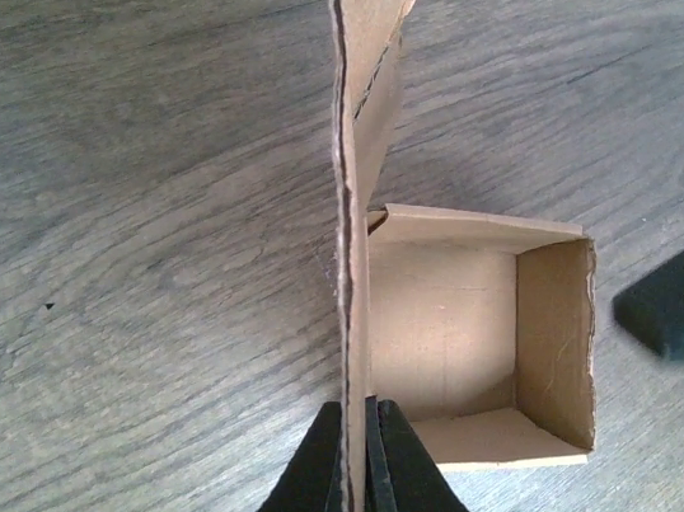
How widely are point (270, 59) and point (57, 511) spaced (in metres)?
0.247

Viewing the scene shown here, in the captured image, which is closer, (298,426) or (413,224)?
(413,224)

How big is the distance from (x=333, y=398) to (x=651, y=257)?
0.733 feet

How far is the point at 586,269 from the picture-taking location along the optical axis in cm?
22.3

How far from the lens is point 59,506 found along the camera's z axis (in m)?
0.233

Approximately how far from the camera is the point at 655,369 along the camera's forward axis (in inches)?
12.11

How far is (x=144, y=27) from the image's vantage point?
0.260 meters

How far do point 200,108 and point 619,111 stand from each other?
26.4 centimetres

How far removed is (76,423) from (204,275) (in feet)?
0.296

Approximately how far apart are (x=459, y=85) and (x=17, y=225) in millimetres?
249

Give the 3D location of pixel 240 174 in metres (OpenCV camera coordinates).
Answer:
(-0.053, -0.043, 0.264)

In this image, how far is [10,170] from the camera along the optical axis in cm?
24.1

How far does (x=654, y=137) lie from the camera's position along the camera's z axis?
323 mm

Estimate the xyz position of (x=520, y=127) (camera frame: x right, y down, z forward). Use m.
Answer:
(0.110, -0.079, 0.302)

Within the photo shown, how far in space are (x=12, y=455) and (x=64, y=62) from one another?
7.46 inches

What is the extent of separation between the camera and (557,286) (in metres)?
0.245

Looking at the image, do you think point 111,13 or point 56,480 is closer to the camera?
point 56,480

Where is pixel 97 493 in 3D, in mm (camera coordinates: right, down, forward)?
(-115, 112, 237)

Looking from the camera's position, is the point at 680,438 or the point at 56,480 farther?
the point at 680,438

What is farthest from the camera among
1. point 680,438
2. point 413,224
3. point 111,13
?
point 680,438

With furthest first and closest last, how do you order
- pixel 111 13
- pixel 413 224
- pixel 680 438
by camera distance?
pixel 680 438 > pixel 111 13 > pixel 413 224

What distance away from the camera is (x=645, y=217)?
316mm

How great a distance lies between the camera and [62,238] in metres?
0.243
